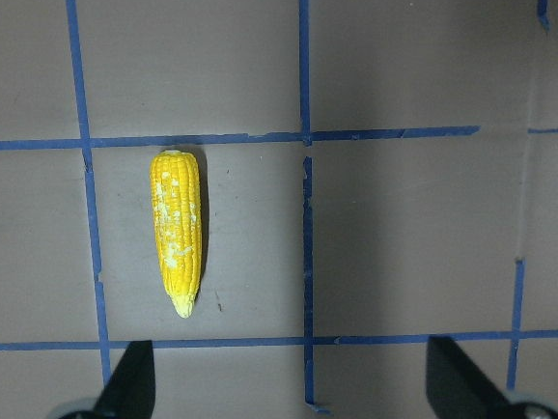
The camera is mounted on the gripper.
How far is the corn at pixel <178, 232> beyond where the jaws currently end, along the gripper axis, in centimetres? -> 28.5 cm
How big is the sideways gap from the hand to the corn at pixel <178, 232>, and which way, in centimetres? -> Left 8.8 cm
